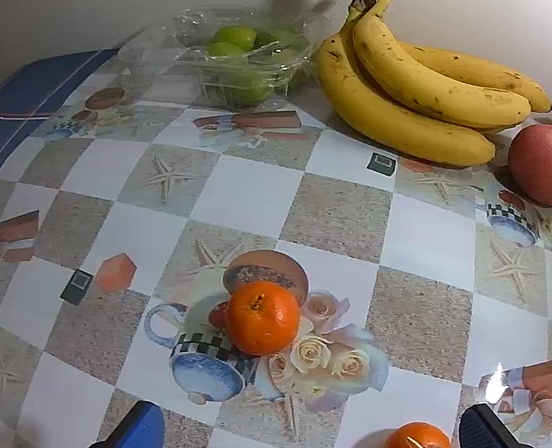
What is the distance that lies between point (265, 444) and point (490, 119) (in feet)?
0.92

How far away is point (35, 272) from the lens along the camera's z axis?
9.07 inches

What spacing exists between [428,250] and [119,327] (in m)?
0.21

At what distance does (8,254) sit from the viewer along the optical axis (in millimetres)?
242

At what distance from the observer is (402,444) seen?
0.441 feet

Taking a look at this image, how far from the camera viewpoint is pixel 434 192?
9.94 inches

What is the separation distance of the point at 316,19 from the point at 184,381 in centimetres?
36.1

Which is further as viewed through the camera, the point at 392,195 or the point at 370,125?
the point at 370,125

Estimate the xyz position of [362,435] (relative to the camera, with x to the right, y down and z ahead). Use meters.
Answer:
(0.045, 0.112, 0.161)

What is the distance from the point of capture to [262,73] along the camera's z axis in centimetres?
28.6

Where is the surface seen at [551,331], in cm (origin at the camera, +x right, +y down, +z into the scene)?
(19.2, 6.5, 18.5)

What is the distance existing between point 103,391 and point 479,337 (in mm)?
236

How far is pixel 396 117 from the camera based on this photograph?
10.34 inches

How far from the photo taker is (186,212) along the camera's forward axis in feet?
0.82

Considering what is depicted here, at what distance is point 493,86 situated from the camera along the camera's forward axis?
0.847 feet

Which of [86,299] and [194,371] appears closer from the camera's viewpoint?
[194,371]

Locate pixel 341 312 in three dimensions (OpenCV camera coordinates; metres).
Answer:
(0.039, 0.052, 0.203)

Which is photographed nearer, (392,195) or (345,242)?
(345,242)

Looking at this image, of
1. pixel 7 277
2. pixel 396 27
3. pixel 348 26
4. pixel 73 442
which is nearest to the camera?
pixel 73 442

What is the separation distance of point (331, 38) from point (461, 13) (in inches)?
5.81

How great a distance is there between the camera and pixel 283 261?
224 millimetres

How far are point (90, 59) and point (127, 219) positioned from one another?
0.35m

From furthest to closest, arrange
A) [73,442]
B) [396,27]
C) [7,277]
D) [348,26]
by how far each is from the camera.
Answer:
[396,27]
[348,26]
[7,277]
[73,442]
